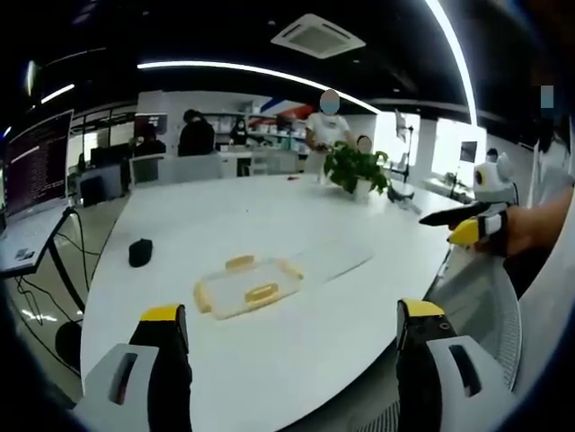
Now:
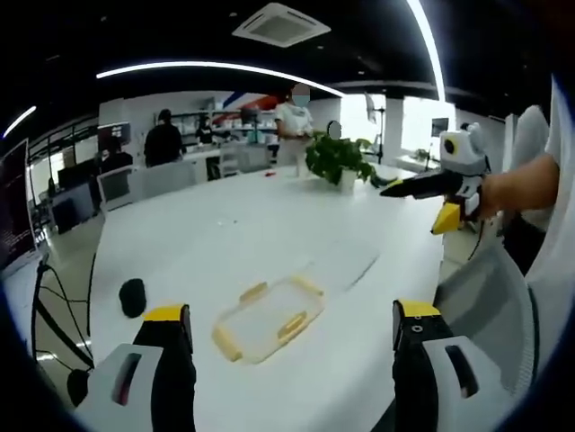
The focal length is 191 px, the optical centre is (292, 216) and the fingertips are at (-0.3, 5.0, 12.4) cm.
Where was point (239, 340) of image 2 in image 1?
[212, 297]
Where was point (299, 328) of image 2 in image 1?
[270, 299]
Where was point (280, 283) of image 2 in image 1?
[267, 263]
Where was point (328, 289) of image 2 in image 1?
[309, 275]
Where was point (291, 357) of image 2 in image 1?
[257, 322]
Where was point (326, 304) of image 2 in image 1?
[304, 286]
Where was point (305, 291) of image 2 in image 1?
[287, 272]
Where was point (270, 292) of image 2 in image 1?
[256, 267]
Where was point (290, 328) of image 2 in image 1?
[258, 295]
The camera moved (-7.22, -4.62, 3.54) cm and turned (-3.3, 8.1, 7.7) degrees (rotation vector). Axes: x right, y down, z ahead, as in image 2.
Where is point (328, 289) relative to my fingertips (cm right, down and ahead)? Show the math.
Same point in image 1: (309, 275)
Lens distortion: small
Corrected for the turn = (309, 275) rotated by (3.3, -8.1, -7.7) degrees = (289, 262)
Disparity in x = 289 − 328 = -39 px
Pixels from centre = 289 − 292 = -3 px
Depth = (focal length × move right − pixels from centre × move ahead) / disparity = (191 × (-7.22) − (-3) × 3.54) / (-39) = (-1379.02 − (-10.62)) / (-39) = -1368.4 / (-39) = 35.1 cm
Right of the camera ≈ 7.1 cm
Down from the camera ≈ 14.2 cm
From the fingertips = (right, down, depth) − fingertips = (7.1, 14.2, 35.1) − (-0.3, 5.0, 12.4) = (7.4, 9.2, 22.7) cm
Between the fingers? no
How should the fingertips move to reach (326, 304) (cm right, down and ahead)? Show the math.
Same point in image 1: (304, 286)
Lens distortion: too large to triangulate
Depth ≈ 31.3 cm
Right of the camera ≈ 6.2 cm
Down from the camera ≈ 15.7 cm
From the fingertips = (right, down, depth) − fingertips = (6.2, 15.7, 31.3) − (-0.3, 5.0, 12.4) = (6.5, 10.7, 18.9) cm
Between the fingers? no
